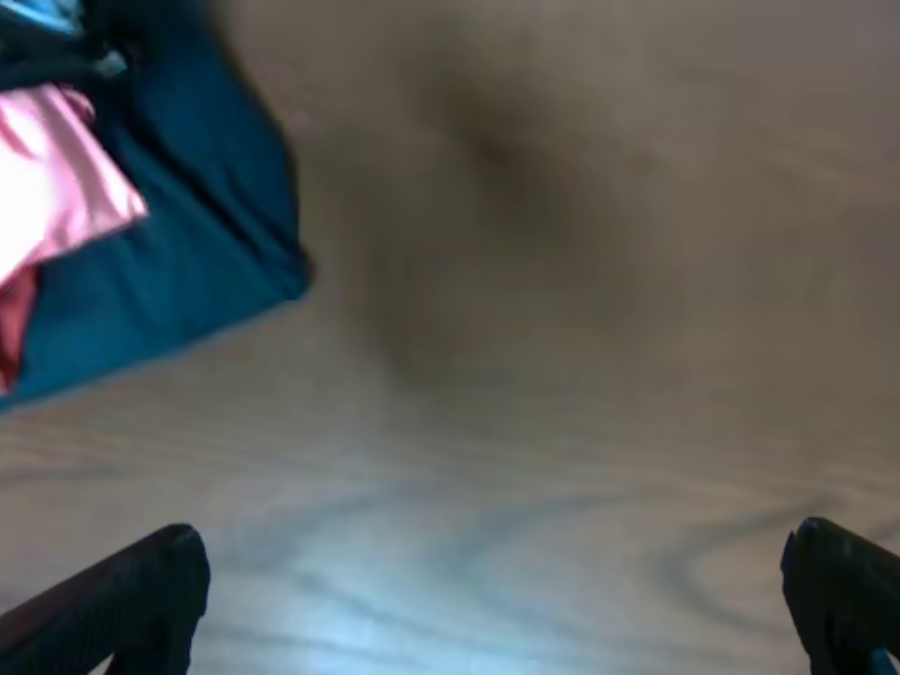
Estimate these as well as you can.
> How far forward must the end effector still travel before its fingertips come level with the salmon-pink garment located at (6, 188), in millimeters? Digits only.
135
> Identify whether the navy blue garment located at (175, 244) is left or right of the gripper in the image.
left
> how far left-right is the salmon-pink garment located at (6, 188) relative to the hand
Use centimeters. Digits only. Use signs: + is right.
-16.6
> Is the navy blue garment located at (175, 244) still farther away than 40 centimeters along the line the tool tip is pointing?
No.
